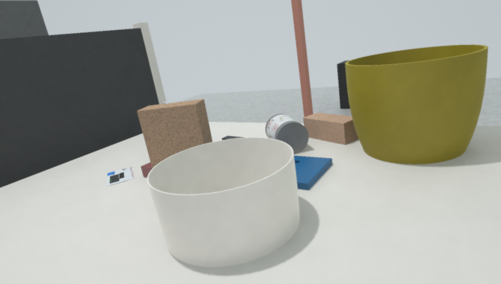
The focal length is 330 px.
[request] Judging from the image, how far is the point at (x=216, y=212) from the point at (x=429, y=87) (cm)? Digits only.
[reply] 35
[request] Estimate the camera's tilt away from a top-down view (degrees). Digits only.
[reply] 73
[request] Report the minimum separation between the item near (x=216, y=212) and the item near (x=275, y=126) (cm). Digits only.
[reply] 14
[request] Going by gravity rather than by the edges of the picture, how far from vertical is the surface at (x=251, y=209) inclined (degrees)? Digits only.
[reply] 1
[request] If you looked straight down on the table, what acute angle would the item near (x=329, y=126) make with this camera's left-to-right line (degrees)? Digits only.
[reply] 55
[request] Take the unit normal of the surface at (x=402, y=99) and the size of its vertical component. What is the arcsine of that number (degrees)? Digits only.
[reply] 3
